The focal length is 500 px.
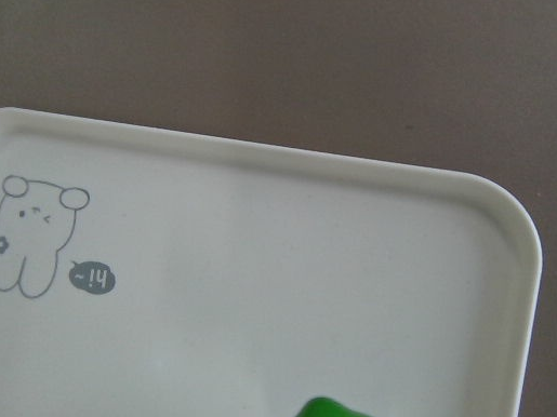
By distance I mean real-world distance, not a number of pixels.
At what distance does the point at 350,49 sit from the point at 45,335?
0.213 meters

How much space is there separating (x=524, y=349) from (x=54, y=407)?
0.729ft

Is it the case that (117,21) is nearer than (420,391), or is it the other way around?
(420,391)

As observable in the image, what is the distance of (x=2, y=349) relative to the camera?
26.9 cm

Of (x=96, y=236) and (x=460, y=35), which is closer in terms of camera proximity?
(x=460, y=35)

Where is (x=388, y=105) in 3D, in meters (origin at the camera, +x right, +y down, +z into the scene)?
(0.051, -0.048, 0.232)

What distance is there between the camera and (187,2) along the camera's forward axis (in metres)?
0.277

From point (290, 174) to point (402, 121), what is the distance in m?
0.057

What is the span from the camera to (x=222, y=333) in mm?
234

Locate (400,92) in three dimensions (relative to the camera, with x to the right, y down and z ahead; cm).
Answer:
(5.7, -5.4, 23.1)

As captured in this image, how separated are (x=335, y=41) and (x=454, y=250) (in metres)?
0.116

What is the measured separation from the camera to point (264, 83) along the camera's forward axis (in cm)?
25.3

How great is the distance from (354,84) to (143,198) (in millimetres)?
121

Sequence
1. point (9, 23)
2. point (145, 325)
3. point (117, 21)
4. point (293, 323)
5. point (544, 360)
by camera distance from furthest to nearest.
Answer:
1. point (9, 23)
2. point (117, 21)
3. point (145, 325)
4. point (293, 323)
5. point (544, 360)

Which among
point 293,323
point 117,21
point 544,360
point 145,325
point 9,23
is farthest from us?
point 9,23

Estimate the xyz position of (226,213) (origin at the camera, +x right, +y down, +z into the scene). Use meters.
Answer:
(-0.025, 0.002, 0.244)

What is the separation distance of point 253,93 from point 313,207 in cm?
6.8

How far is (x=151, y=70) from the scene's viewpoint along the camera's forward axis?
0.275 meters

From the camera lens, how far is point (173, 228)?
9.91 inches

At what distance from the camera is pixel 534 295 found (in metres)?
0.194

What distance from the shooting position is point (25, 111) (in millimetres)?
281

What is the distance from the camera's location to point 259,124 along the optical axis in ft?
0.819

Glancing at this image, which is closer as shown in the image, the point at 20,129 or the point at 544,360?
the point at 544,360
